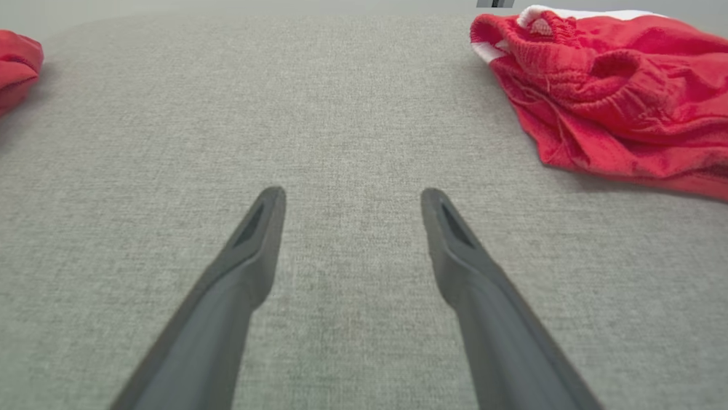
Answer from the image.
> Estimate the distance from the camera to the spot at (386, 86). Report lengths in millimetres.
About 230 mm.
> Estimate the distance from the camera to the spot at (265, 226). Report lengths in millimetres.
About 89 mm.
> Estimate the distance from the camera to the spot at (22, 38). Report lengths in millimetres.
About 235 mm.
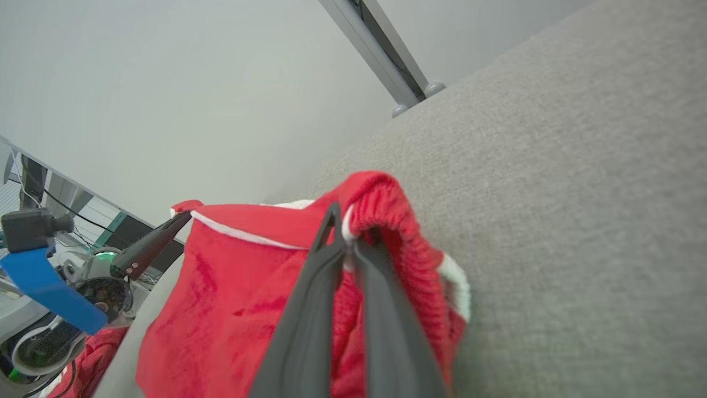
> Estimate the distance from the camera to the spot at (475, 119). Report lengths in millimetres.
About 176 mm.
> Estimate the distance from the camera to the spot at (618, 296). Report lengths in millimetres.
About 76 mm.
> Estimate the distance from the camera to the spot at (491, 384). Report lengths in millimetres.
About 83 mm.
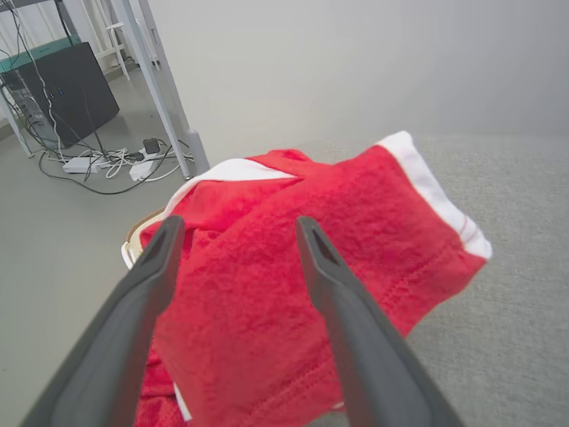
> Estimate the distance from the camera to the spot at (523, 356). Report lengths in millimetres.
About 185 mm.
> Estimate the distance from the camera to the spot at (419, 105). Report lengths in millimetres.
About 617 mm.
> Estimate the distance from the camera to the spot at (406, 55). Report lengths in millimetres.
About 563 mm.
